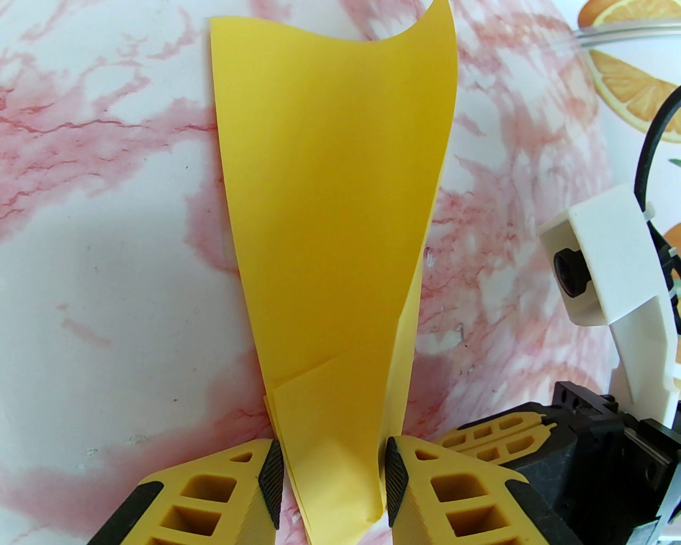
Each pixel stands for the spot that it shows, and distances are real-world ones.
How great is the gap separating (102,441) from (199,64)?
0.319 ft

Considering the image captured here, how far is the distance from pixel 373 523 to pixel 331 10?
0.193 m

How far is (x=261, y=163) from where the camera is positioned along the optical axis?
0.291ft

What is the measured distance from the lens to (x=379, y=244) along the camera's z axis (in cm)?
11.3

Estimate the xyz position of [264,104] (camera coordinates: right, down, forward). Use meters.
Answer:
(-0.018, -0.046, 0.088)

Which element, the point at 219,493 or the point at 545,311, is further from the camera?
the point at 545,311

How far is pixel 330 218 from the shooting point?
0.335 ft

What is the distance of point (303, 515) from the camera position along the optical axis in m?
0.098

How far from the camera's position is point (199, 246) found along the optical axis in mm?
80

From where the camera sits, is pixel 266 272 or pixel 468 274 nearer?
pixel 266 272

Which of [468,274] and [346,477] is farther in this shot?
[468,274]

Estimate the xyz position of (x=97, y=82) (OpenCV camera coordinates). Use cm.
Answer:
(-5.5, -4.6, 6.1)

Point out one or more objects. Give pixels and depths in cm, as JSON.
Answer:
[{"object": "paper", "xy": [335, 213], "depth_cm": 10.3}]

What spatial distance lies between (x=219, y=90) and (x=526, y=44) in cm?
27.1

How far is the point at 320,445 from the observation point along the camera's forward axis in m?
0.101

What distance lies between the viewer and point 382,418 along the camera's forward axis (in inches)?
4.38

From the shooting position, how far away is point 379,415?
0.111 m

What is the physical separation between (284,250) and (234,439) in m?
0.053
